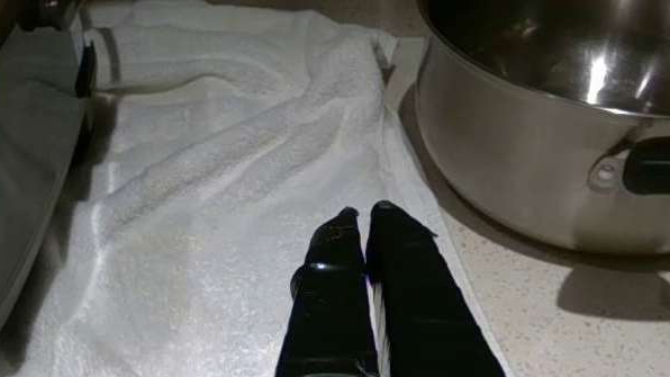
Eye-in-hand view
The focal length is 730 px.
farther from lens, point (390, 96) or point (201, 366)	Point (390, 96)
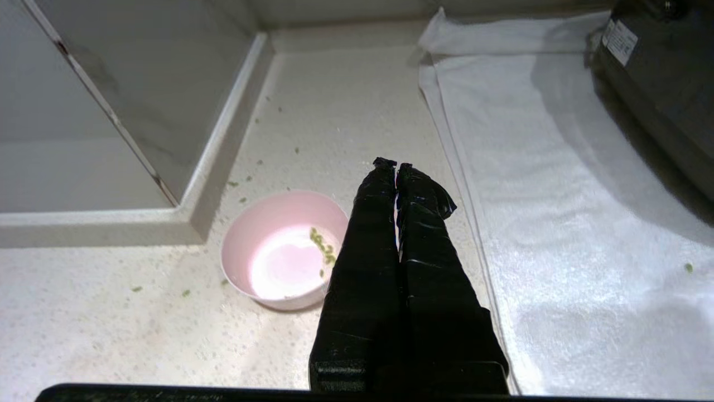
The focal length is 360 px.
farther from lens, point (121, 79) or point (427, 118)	Point (427, 118)
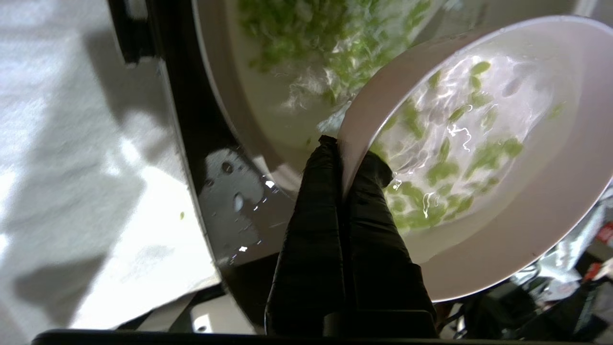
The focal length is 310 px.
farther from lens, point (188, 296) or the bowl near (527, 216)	Point (188, 296)
